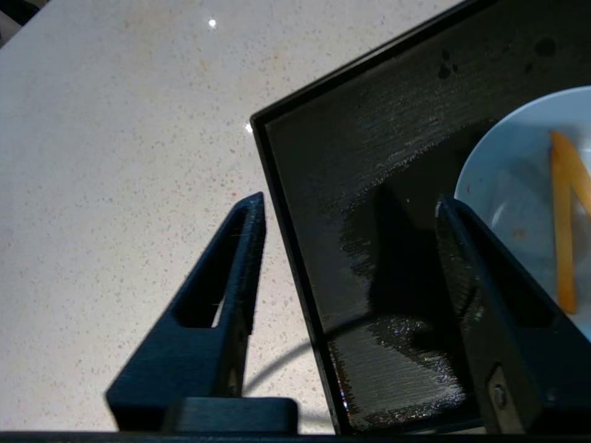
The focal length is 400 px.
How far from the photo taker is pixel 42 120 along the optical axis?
0.471m

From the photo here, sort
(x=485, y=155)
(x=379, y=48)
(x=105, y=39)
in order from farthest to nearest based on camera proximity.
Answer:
(x=105, y=39), (x=379, y=48), (x=485, y=155)

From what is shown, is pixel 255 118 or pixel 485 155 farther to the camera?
pixel 255 118

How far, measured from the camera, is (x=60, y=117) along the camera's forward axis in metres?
0.459

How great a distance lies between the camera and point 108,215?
404 mm

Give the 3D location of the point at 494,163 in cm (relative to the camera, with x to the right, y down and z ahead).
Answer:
(11.4, -3.3, 22.5)

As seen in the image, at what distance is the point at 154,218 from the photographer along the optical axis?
0.377m

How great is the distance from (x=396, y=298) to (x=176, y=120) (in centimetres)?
25.7

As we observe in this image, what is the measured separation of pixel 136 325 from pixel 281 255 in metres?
0.157

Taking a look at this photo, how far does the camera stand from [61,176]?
443 mm

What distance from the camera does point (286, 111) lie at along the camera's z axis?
32.0 cm

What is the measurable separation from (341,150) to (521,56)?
13.2cm

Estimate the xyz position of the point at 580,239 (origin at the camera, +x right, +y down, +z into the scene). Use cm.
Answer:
(15.6, 1.0, 21.1)

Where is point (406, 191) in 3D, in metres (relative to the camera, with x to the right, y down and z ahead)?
(0.076, -0.021, 0.274)

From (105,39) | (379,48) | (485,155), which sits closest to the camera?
(485,155)

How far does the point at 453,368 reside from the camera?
9.65 inches

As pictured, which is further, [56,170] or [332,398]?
[56,170]

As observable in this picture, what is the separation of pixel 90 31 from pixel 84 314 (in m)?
0.307

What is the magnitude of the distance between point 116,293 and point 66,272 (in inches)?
2.93

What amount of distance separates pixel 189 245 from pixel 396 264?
0.594 ft

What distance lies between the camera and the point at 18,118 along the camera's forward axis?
1.615 feet

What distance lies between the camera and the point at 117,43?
434 millimetres
